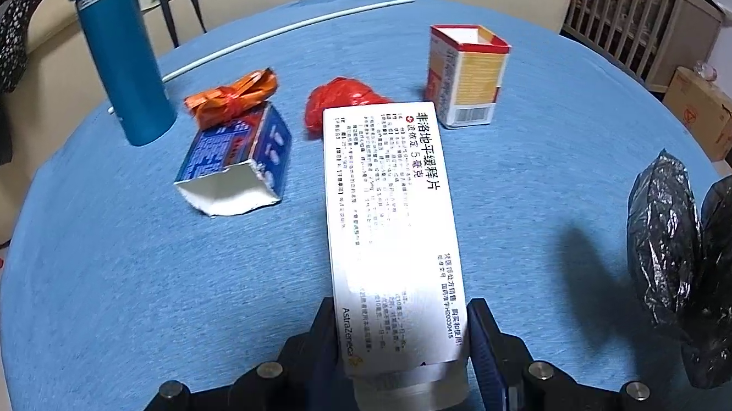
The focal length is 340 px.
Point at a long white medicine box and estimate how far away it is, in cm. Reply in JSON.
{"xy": [388, 223], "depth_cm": 11.5}
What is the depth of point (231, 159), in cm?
18.9
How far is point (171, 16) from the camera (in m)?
0.470
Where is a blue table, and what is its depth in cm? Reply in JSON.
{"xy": [127, 283], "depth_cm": 17.4}
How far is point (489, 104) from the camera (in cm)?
26.9
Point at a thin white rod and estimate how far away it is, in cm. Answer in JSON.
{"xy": [332, 15], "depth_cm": 46.6}
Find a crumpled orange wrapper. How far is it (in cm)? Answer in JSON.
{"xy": [231, 99], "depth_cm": 20.5}
